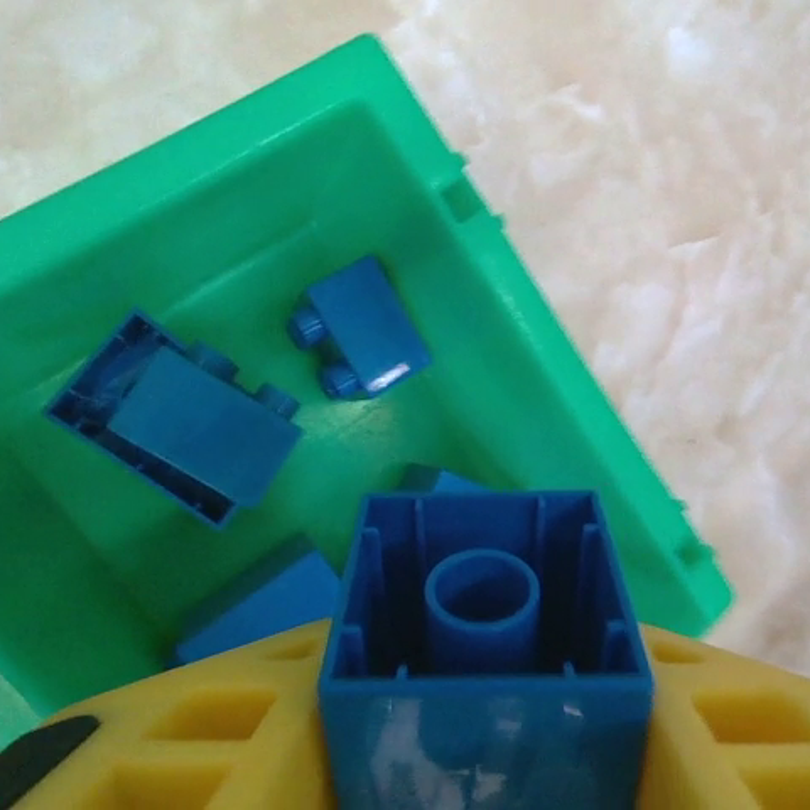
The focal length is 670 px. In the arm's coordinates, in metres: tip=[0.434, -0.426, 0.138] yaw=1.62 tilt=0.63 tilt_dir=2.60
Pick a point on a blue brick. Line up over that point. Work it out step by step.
Blue brick: pixel (486, 608)
Spot straight below the gripper: (483, 652)
Offset right in the image ≈ -0.003 m
Offset up in the image ≈ 0.008 m
Image right, in the arm's axes = (cos(yaw), sin(yaw)) = (cos(1.62), sin(1.62)) = (-0.049, 0.999)
Image up, in the arm's axes = (-sin(yaw), cos(yaw)) = (-0.999, -0.049)
Move = offset right × image right + offset up × image up = -0.003 × (-0.049, 0.999) + 0.008 × (-0.999, -0.049) = (-0.008, -0.003) m
Goal = tip + move = (0.434, -0.426) + (-0.008, -0.003) = (0.426, -0.429) m
Distance to move = √((-0.008)² + (-0.003)²) = 0.009 m
Lined up already (within 0.02 m)? 0.009 < 0.02, so yes
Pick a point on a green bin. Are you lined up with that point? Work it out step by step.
Green bin: pixel (498, 304)
Spot straight below the gripper: (483, 652)
Offset right in the image ≈ 0.016 m
Offset up in the image ≈ 0.058 m
Image right, in the arm's axes = (cos(yaw), sin(yaw)) = (cos(1.62), sin(1.62)) = (-0.049, 0.999)
Image up, in the arm's axes = (-sin(yaw), cos(yaw)) = (-0.999, -0.049)
Move = offset right × image right + offset up × image up = 0.016 × (-0.049, 0.999) + 0.058 × (-0.999, -0.049) = (-0.059, 0.013) m
Goal = tip + move = (0.434, -0.426) + (-0.059, 0.013) = (0.375, -0.413) m
Distance to move = √((-0.059)² + 0.013²) = 0.060 m
Lined up (within 0.02 m)? 0.060 ≥ 0.02, so no
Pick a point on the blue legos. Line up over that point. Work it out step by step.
Blue legos: pixel (178, 414)
Spot straight below the gripper: (483, 652)
Offset right in the image ≈ -0.043 m
Offset up in the image ≈ 0.035 m
Image right, in the arm's axes = (cos(yaw), sin(yaw)) = (cos(1.62), sin(1.62)) = (-0.049, 0.999)
Image up, in the arm's axes = (-sin(yaw), cos(yaw)) = (-0.999, -0.049)
Move = offset right × image right + offset up × image up = -0.043 × (-0.049, 0.999) + 0.035 × (-0.999, -0.049) = (-0.033, -0.045) m
Goal = tip + move = (0.434, -0.426) + (-0.033, -0.045) = (0.401, -0.471) m
Distance to move = √((-0.033)² + (-0.045)²) = 0.056 m
Lined up already (within 0.02 m)? 0.056 ≥ 0.02, so no
